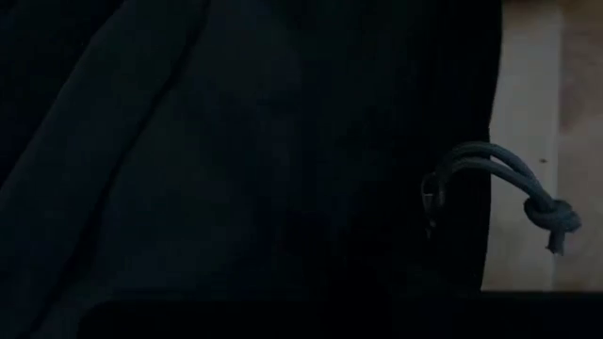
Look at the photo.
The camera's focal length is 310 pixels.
### From the viewpoint of this shot, is point (523, 39) under 30 centimeters away?
yes

### What distance separates point (280, 158) from the camera? Use a full sentence.
Looking through the camera, point (280, 158) is about 14.0 centimeters away.

### distance point (134, 80) and point (155, 152)
Use a full sentence.
Point (155, 152) lies at a distance from point (134, 80) of about 3.6 centimeters.

### camera to point (503, 192) distance pls
Use a full sentence.
The image puts point (503, 192) at a depth of 13.0 centimeters.

### Give an estimate of the distance between point (294, 168) and point (130, 59). Use a full sentence.
Point (130, 59) lies at a distance from point (294, 168) of about 9.4 centimeters.

### Range to point (155, 152)? Use a full sentence.
Looking through the camera, point (155, 152) is about 14.4 centimeters away.

